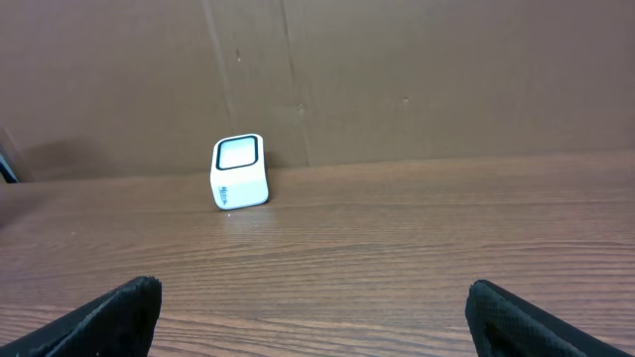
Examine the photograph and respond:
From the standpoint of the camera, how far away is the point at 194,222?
51.7 cm

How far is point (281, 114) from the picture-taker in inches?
24.87

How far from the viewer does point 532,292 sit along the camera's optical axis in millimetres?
308

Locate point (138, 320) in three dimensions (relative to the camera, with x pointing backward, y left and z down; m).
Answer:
(-0.085, 0.047, 0.038)

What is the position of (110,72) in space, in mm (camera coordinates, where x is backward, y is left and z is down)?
(-658, 421, -216)

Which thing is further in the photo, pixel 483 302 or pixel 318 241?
pixel 318 241

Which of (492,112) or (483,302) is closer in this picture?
(483,302)

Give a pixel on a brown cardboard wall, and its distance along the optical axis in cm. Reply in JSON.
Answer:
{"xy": [417, 80], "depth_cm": 55.9}

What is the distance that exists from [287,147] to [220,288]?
1.150ft

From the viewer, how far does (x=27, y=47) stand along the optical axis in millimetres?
665

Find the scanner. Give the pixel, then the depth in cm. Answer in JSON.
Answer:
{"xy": [240, 171], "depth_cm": 51.6}

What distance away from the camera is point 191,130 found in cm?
68.4

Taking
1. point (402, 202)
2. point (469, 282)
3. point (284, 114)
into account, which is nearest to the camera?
point (469, 282)

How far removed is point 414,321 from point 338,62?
0.435 meters

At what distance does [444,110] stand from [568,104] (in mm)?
196

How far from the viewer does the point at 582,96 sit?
524 millimetres

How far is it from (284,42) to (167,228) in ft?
1.226

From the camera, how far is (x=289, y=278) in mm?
373

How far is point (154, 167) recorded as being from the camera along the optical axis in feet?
2.451
